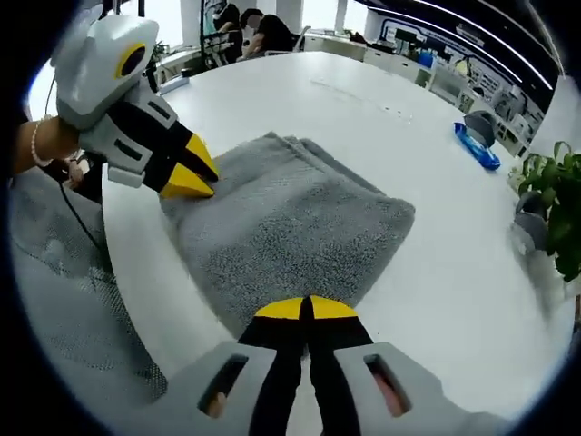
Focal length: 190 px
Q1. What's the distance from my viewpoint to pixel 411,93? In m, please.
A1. Pixel 411,93 sits about 0.528 metres away.

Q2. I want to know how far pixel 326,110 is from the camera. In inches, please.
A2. Close to 13.2 inches.

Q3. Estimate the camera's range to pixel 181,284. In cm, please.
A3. Estimated at 14.5 centimetres.

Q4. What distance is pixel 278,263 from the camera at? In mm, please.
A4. The camera is 134 millimetres from pixel 278,263.

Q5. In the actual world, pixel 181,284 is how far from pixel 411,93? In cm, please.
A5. Best guess: 83.4 centimetres.

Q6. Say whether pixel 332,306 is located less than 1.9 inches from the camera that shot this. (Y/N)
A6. N

